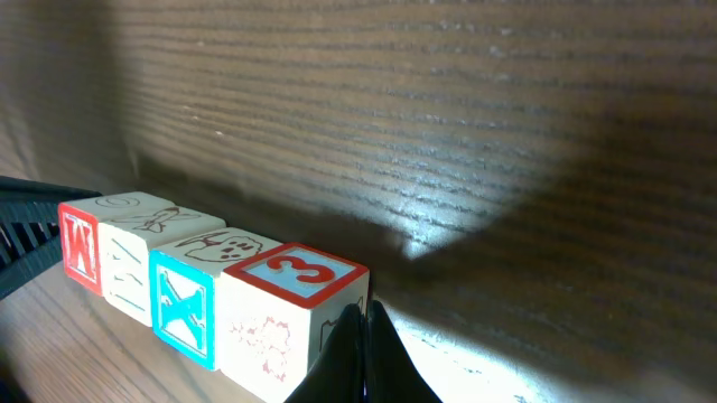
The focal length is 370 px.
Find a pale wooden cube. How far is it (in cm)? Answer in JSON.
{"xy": [287, 290], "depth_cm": 8.8}
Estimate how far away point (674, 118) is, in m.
0.067
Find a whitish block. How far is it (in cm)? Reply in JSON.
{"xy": [83, 213], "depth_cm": 12.6}
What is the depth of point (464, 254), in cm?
9.1
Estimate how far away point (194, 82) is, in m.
0.131
